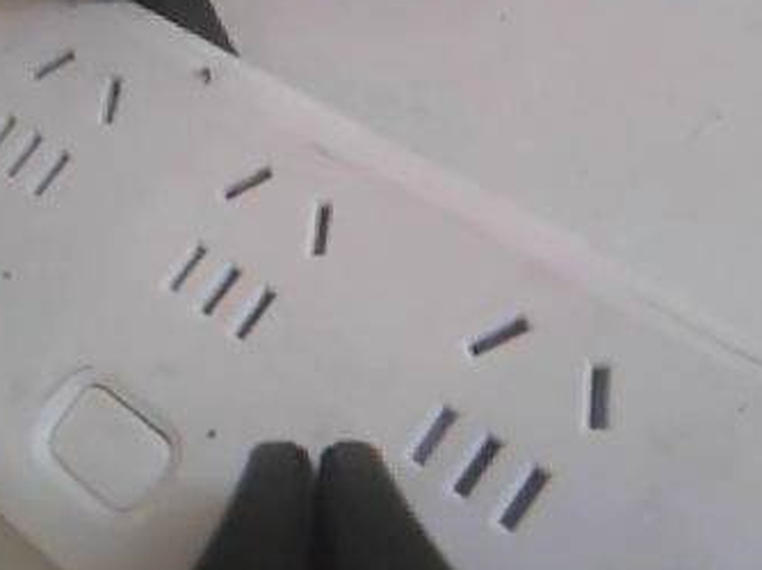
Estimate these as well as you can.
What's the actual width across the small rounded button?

about 0.010 metres

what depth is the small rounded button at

about 0.130 metres

